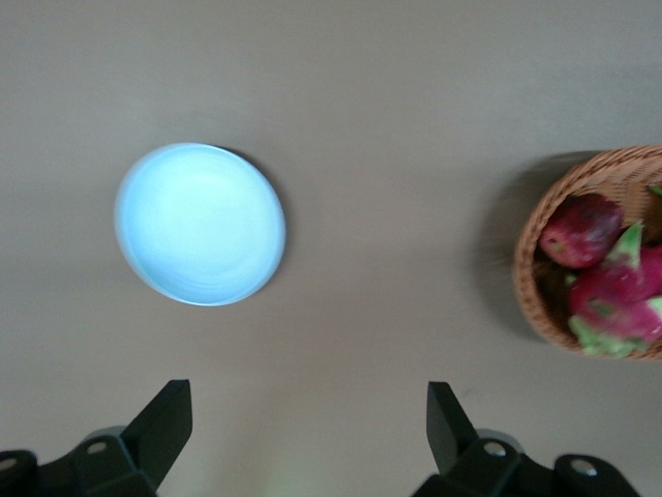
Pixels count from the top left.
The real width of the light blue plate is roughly 20.5 cm.
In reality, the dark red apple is 6.8 cm wide.
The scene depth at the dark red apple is 42.0 cm.
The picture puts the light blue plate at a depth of 49.5 cm.
